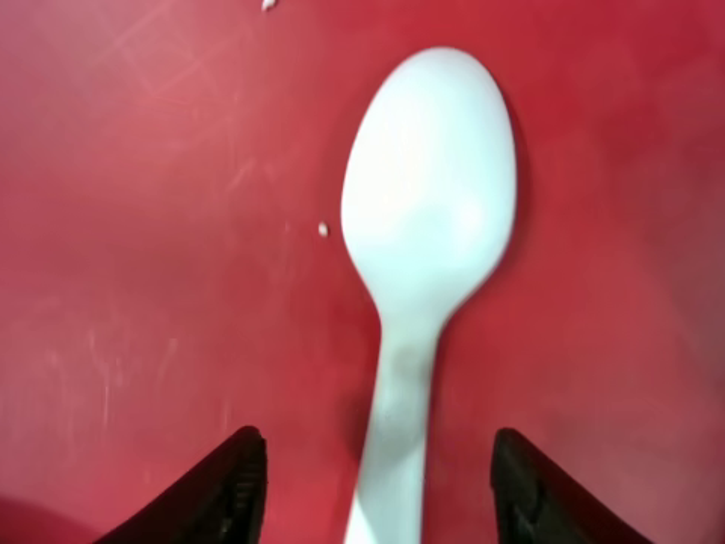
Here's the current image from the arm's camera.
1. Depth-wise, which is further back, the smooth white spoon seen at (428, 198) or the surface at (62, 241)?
The surface at (62, 241).
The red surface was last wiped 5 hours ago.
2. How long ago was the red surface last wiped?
5 hours ago
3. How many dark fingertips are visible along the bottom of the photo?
There are two dark fingertips.
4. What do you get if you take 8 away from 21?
Taking 8 away from 21 leaves 13.
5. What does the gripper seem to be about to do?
Pick up the white spoon
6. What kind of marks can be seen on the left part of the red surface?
There are faint, pale streaks on it.
